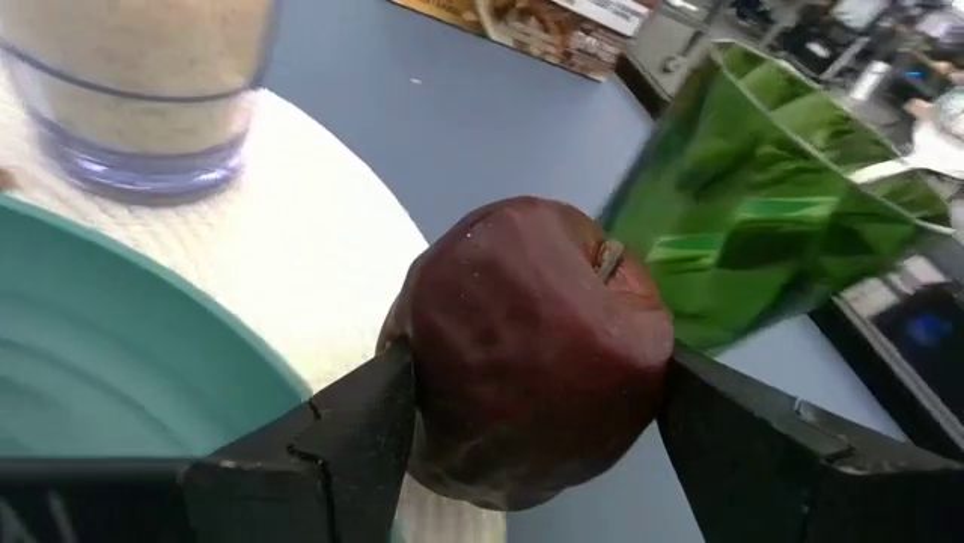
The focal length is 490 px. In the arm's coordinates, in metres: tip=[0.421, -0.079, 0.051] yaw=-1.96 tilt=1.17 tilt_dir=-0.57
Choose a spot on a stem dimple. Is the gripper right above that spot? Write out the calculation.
Stem dimple: at (612, 258)
Spot straight below the gripper: (530, 357)
Offset right in the picture ≈ 0.008 m
Offset up in the picture ≈ 0.011 m
Picture right, in the arm's axes = (cos(yaw), sin(yaw)) = (cos(-1.96), sin(-1.96)) = (-0.379, -0.925)
Picture up, in the arm's axes = (-sin(yaw), cos(yaw)) = (0.925, -0.379)
Move = offset right × picture right + offset up × picture up = 0.008 × (-0.379, -0.925) + 0.011 × (0.925, -0.379) = (0.007, -0.012) m
Goal = tip + move = (0.421, -0.079) + (0.007, -0.012) = (0.428, -0.091) m
Distance to move = √(0.007² + (-0.012)²) = 0.014 m
Lined up (within 0.02 m)? 0.014 < 0.02, so yes
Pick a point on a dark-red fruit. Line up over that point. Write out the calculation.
Dark-red fruit: at (536, 370)
Spot straight below the gripper: (530, 357)
Offset right in the picture ≈ -0.006 m
Offset up in the picture ≈ -0.012 m
Picture right, in the arm's axes = (cos(yaw), sin(yaw)) = (cos(-1.96), sin(-1.96)) = (-0.379, -0.925)
Picture up, in the arm's axes = (-sin(yaw), cos(yaw)) = (0.925, -0.379)
Move = offset right × picture right + offset up × picture up = -0.006 × (-0.379, -0.925) + (-0.012) × (0.925, -0.379) = (-0.009, 0.010) m
Goal = tip + move = (0.421, -0.079) + (-0.009, 0.010) = (0.412, -0.069) m
Distance to move = √((-0.009)² + 0.010²) = 0.013 m
Already lined up (within 0.02 m)? 0.013 < 0.02, so yes
